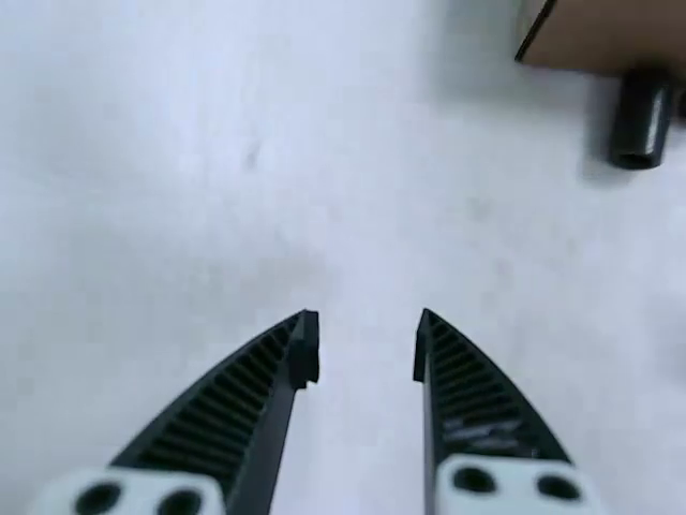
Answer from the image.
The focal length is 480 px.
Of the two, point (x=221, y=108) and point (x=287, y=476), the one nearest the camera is point (x=287, y=476).
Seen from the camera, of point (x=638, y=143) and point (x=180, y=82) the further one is point (x=180, y=82).
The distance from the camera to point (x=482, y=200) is 0.188 m.
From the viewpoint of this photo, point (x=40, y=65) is 0.207 m away.
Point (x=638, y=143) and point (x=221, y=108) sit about 0.160 m from each other.
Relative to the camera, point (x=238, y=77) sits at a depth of 0.203 m.
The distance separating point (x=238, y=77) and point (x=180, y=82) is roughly 0.024 m.
